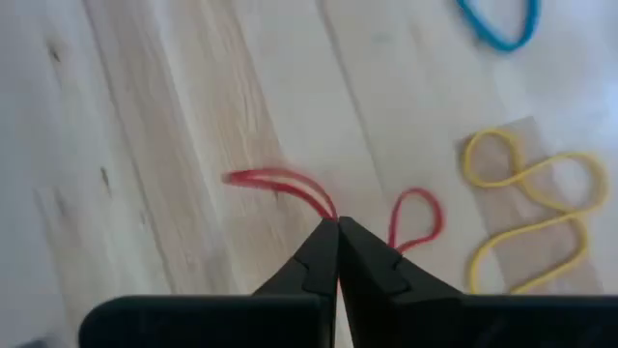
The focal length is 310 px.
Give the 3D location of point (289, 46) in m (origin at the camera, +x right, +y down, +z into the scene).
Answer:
(-0.012, -0.071, 0.170)

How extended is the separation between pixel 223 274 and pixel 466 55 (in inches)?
6.89

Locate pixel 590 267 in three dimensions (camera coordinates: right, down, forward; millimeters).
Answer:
(145, 47, 161)

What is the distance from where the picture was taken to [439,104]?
0.168 meters

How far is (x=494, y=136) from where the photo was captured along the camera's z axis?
0.166m

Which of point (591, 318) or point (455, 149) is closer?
point (591, 318)

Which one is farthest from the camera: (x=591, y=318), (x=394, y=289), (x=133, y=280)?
(x=133, y=280)

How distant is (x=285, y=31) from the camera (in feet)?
0.561

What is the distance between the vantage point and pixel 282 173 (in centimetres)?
16.5

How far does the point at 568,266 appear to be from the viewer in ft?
0.528

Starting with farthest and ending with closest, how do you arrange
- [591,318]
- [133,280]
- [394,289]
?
[133,280] > [394,289] > [591,318]

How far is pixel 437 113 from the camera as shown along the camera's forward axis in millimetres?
167

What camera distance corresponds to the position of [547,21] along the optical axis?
6.73 inches

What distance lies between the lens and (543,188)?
6.46 inches

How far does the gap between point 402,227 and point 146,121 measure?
0.147 metres

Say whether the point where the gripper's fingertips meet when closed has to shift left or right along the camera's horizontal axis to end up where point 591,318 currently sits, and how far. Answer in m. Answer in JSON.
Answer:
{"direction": "right", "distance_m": 0.022}

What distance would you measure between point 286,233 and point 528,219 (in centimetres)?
12.8

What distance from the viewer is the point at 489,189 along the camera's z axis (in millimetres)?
164

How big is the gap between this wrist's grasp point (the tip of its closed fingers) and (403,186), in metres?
0.068

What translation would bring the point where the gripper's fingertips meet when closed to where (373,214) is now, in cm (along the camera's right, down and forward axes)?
(2.2, 0.0, 5.4)

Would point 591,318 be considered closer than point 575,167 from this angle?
Yes

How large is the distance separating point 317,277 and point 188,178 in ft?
0.399

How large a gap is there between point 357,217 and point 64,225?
15.4 centimetres

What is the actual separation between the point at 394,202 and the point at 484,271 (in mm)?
58

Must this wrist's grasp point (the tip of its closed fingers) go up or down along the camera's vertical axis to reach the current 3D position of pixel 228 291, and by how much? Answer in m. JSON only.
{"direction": "down", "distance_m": 0.040}

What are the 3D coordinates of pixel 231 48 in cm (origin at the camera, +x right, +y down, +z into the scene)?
(-4.3, -7.0, 17.0)

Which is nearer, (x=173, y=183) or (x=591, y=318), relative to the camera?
(x=591, y=318)
